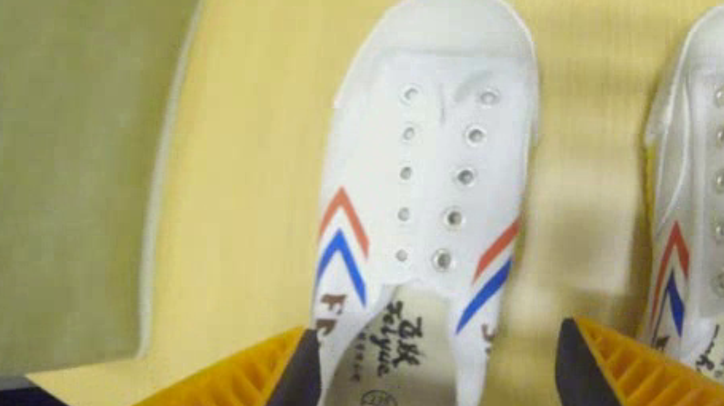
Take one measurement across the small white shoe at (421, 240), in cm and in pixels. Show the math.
Actual span ≈ 7.1 cm
Edge pixels: (319, 223), (511, 256)
Span in the image = √((511 - 319)² + (256 - 223)²) = 195 px
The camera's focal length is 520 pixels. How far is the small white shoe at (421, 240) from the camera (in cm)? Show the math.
Distance from the camera = focal length × actual span / span in the image = 520 × 7.1 / 195 = 18.9 cm
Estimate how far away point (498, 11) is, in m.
0.216
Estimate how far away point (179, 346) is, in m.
0.254
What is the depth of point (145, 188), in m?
0.267
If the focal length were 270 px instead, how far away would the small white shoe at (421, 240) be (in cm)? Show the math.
Distance from the camera = focal length × actual span / span in the image = 270 × 7.1 / 195 = 9.8 cm
